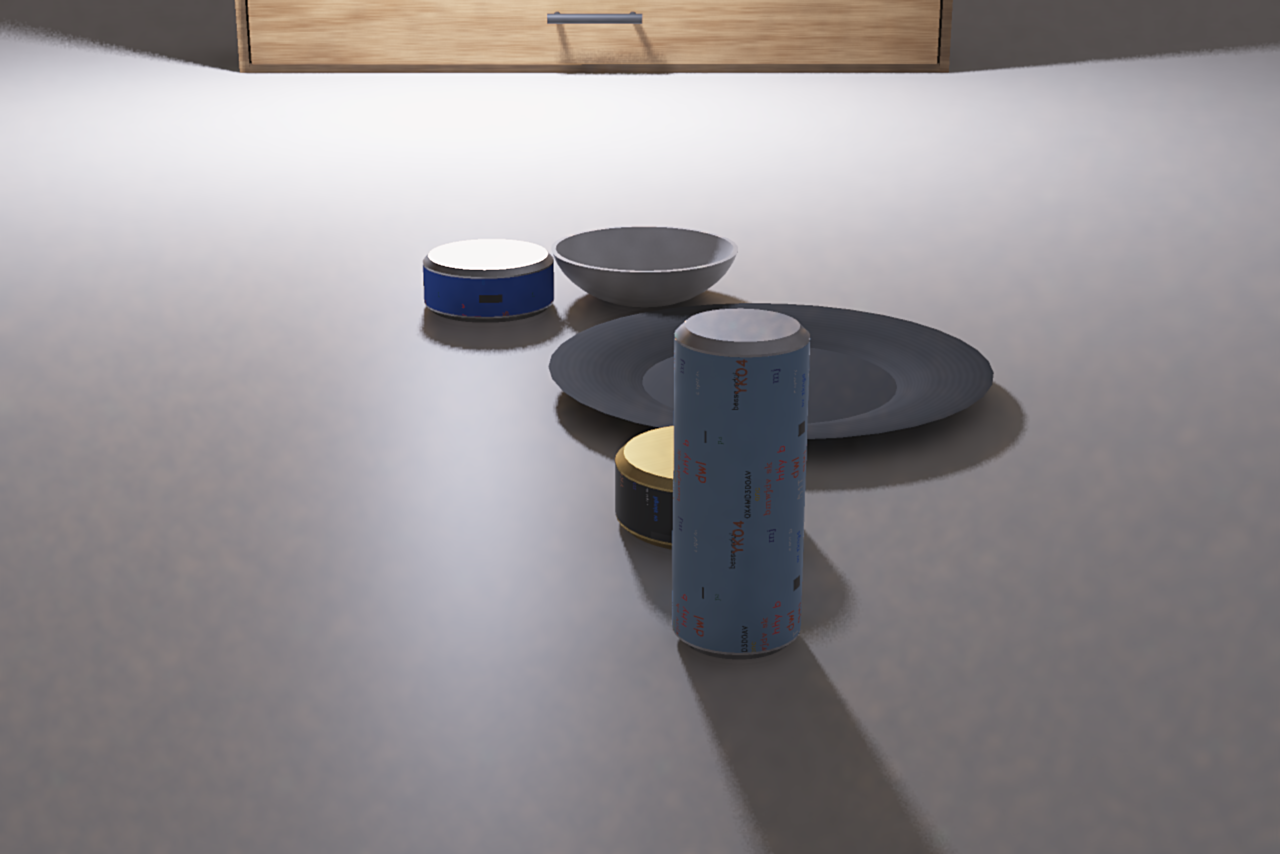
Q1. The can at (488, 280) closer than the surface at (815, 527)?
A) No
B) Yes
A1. A

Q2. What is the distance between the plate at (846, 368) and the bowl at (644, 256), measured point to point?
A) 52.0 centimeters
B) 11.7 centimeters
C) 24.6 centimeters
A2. C

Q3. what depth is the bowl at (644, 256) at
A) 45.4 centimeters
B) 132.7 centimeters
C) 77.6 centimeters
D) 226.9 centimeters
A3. B

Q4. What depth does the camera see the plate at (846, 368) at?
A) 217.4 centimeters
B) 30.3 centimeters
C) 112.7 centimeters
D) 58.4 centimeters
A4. C

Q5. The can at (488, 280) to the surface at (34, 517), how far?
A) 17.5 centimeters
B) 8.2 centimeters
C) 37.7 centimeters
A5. C

